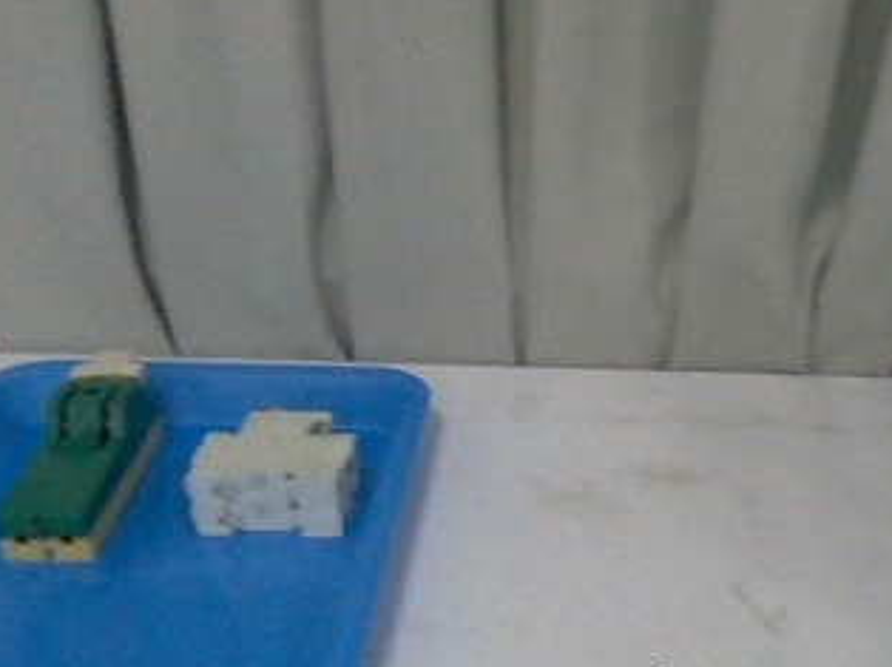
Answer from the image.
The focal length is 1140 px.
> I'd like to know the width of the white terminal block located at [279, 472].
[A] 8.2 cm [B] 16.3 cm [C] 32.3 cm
A
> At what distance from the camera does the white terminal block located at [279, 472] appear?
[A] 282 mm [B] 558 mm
B
